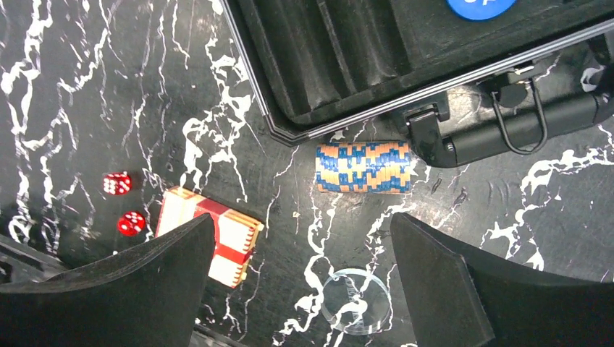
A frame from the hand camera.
In real life, the blue-yellow chip roll is about 6.6 centimeters long.
Along the camera's viewing axis, the blue-yellow chip roll is 22.4 centimeters out.
For the blue-yellow chip roll, the width is 3.6 centimeters.
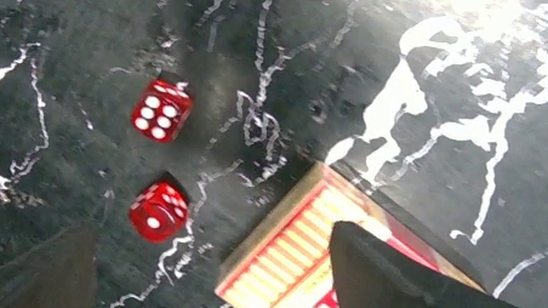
Along the camera's viewing axis, the small red die near column 160, row 204 is 20.6 centimeters out.
For the small red die near column 160, row 204, the width is 2.3 centimeters.
